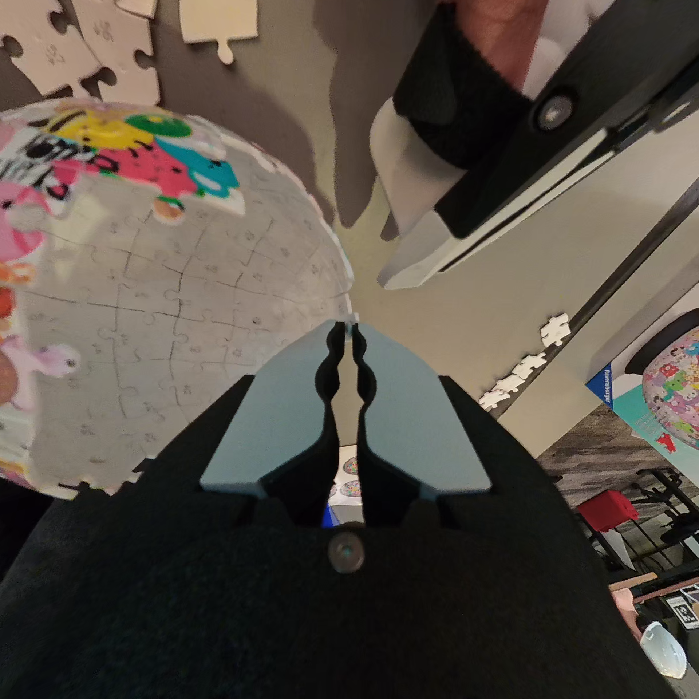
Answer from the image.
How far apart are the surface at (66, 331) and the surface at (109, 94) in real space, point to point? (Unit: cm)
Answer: 11.7cm.
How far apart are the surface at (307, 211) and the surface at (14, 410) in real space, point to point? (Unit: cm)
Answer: 9.3cm.
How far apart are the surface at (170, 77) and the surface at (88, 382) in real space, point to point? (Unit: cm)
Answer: 12.7cm.
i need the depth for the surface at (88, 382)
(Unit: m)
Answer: 0.074m.
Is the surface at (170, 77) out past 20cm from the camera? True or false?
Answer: False.
